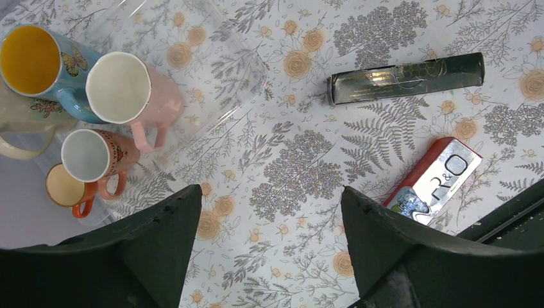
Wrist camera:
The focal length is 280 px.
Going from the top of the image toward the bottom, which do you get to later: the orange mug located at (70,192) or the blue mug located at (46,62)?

the orange mug

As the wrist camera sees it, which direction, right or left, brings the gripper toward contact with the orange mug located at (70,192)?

left

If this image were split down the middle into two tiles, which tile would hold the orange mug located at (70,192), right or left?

left

